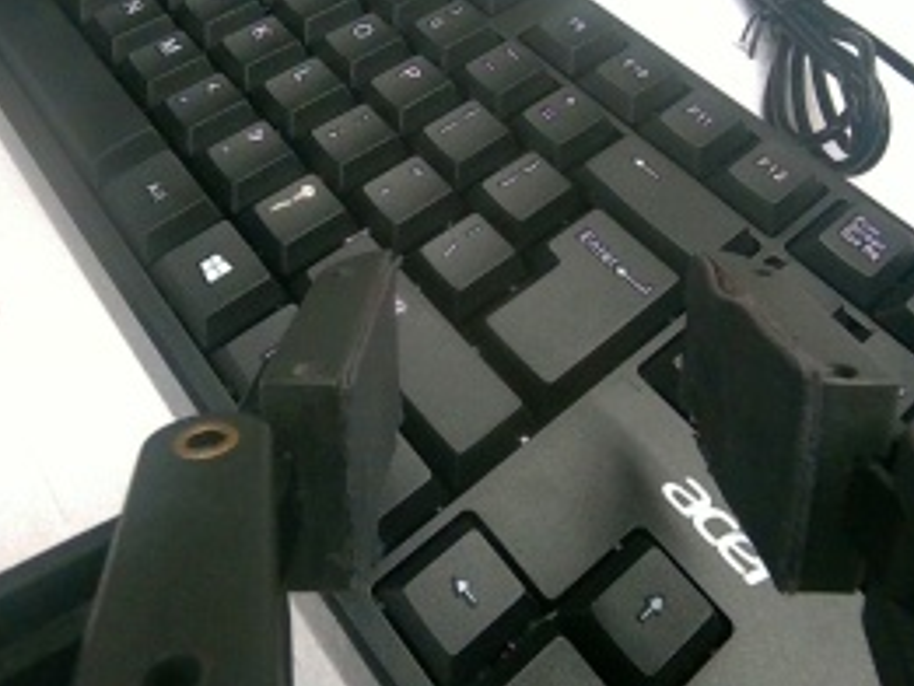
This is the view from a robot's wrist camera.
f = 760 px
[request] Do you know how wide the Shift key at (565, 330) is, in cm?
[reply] Something like 2.0 centimeters.
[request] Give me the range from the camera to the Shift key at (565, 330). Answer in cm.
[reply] I'd estimate 13.3 centimeters.
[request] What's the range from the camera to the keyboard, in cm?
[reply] Looks like 16.6 centimeters.
